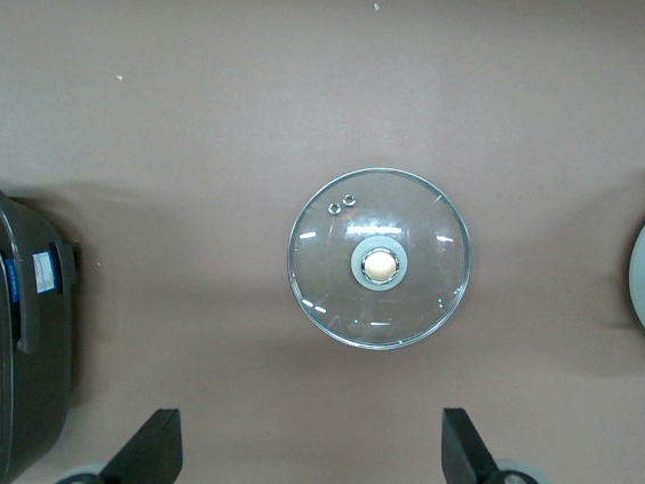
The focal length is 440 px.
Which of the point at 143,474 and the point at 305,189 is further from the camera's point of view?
the point at 305,189

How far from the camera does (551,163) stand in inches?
21.90

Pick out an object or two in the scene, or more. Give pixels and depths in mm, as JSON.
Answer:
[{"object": "lid", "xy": [428, 246], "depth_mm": 577}]

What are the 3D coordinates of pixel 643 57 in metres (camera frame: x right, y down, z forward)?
(0.401, -0.231, 0.538)

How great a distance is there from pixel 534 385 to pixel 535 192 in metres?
0.258

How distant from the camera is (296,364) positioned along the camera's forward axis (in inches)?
23.65

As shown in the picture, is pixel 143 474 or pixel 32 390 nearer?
pixel 143 474

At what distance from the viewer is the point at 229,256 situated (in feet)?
1.950

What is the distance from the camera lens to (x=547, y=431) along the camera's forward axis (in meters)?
0.585

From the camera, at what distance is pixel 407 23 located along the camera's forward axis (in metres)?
0.554

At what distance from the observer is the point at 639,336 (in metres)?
0.567

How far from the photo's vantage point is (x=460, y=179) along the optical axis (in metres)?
0.566

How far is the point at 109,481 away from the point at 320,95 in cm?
52.0

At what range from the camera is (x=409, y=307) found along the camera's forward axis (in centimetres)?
58.5

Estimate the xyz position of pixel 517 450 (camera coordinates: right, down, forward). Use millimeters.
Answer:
(268, 286, 589)

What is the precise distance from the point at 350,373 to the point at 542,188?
0.351m

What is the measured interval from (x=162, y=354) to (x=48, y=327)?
14.4cm

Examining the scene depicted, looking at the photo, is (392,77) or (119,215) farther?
(119,215)
